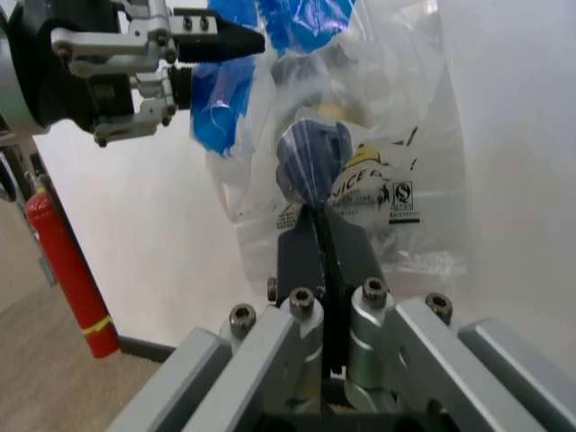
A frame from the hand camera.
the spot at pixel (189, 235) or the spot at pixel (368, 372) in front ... the spot at pixel (368, 372)
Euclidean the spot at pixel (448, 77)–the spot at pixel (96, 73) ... 34.1 cm
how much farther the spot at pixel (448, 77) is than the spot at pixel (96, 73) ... 16.0 cm
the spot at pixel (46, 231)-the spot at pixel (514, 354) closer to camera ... the spot at pixel (514, 354)
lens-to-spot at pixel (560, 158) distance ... 30.7 cm
